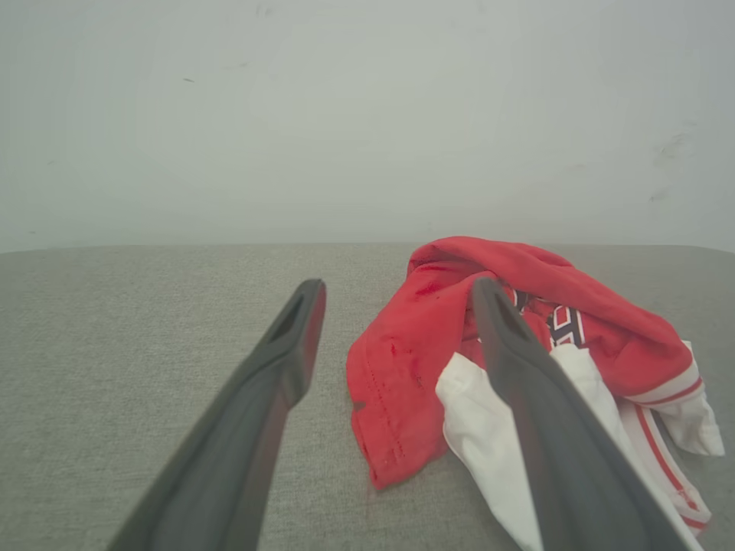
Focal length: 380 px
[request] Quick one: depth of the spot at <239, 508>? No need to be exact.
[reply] ~6 cm
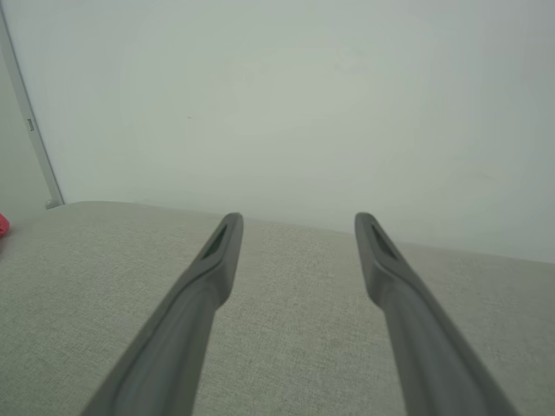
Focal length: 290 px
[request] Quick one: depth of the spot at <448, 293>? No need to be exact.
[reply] ~30 cm
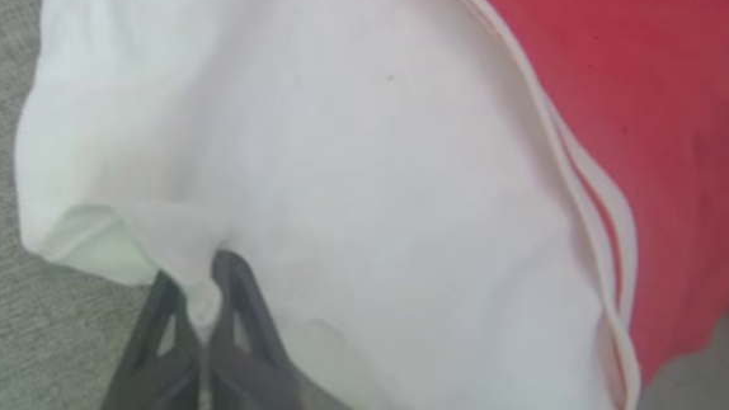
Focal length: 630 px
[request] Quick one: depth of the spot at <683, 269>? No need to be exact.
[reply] ~16 cm
